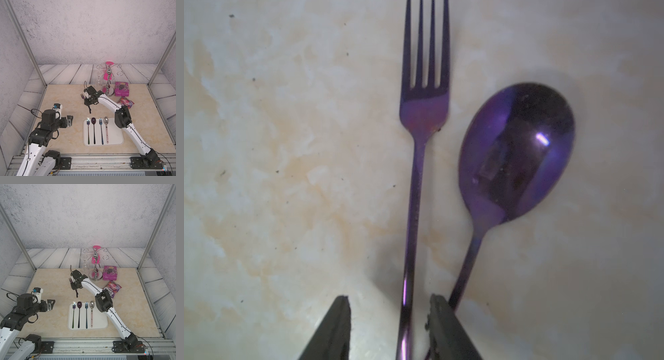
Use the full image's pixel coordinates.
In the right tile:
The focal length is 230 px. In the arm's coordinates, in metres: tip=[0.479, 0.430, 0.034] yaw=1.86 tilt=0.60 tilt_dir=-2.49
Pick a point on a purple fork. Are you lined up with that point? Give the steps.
Purple fork: at (422, 108)
Spot straight below the gripper: (408, 288)
Gap right in the image ≈ 0.007 m
Gap up in the image ≈ 0.077 m
Image right, in the arm's axes = (cos(yaw), sin(yaw)) = (cos(1.86), sin(1.86)) = (-0.285, 0.958)
Image up, in the arm's axes = (-sin(yaw), cos(yaw)) = (-0.958, -0.285)
Move = gap right × image right + gap up × image up = 0.007 × (-0.285, 0.958) + 0.077 × (-0.958, -0.285) = (-0.076, -0.015) m
New position = tip + move = (0.479, 0.430) + (-0.076, -0.015) = (0.403, 0.415) m
Length of the move = √((-0.076)² + (-0.015)²) = 0.077 m
Lined up (within 0.02 m)? 0.077 ≥ 0.02, so no
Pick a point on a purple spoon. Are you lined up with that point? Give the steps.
Purple spoon: at (517, 152)
Spot straight below the gripper: (408, 288)
Gap right in the image ≈ 0.044 m
Gap up in the image ≈ 0.055 m
Image right, in the arm's axes = (cos(yaw), sin(yaw)) = (cos(1.86), sin(1.86)) = (-0.285, 0.958)
Image up, in the arm's axes = (-sin(yaw), cos(yaw)) = (-0.958, -0.285)
Move = gap right × image right + gap up × image up = 0.044 × (-0.285, 0.958) + 0.055 × (-0.958, -0.285) = (-0.065, 0.026) m
New position = tip + move = (0.479, 0.430) + (-0.065, 0.026) = (0.414, 0.456) m
Length of the move = √((-0.065)² + 0.026²) = 0.070 m
Lined up (within 0.02 m)? 0.070 ≥ 0.02, so no
